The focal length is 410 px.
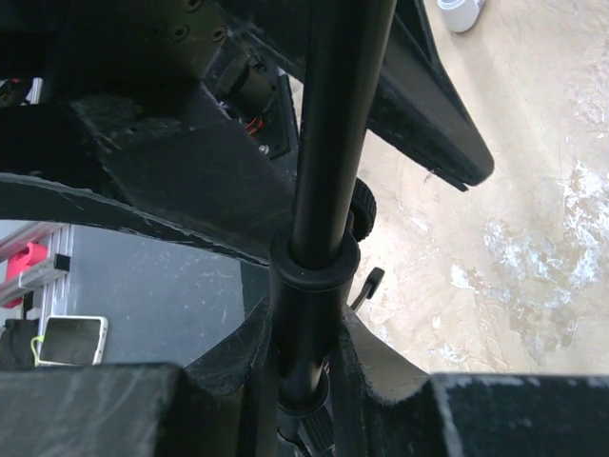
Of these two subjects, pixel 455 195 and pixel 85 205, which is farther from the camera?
pixel 455 195

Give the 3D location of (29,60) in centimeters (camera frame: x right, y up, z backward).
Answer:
(-6.8, 4.1, -10.2)

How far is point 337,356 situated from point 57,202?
2.86 inches

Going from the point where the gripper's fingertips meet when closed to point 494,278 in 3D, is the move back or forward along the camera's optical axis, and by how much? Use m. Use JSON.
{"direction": "forward", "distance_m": 0.223}

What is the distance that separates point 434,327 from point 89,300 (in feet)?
1.887

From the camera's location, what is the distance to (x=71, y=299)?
0.729 meters

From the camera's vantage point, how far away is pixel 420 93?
80mm

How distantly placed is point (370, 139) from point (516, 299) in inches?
9.39

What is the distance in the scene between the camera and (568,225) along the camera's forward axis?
1.150 feet

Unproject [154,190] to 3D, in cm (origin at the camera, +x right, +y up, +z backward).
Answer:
(-3.7, 0.9, -10.3)

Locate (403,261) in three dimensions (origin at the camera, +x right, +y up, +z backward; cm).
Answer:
(10.2, -3.4, -42.4)

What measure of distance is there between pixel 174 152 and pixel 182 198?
0.61 inches

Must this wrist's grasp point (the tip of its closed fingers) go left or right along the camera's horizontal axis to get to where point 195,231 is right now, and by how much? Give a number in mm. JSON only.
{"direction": "left", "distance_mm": 29}

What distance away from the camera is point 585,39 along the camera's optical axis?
386mm

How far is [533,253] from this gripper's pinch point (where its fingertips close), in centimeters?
29.2

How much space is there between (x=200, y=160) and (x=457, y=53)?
0.431m

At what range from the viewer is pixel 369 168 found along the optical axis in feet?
1.569

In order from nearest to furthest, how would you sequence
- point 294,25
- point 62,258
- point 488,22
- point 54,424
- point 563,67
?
point 54,424 < point 294,25 < point 563,67 < point 488,22 < point 62,258

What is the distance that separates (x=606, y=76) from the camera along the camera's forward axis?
36.7cm

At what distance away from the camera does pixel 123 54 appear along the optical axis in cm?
10.8

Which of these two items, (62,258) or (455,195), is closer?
(455,195)

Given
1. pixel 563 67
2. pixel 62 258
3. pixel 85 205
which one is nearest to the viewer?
pixel 85 205

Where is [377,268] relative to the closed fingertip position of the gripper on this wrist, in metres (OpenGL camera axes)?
(0.076, -0.014, -0.290)

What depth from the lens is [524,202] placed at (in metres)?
0.376

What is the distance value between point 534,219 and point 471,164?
330 millimetres

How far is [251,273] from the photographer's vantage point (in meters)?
0.518

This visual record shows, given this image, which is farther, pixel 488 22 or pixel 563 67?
pixel 488 22
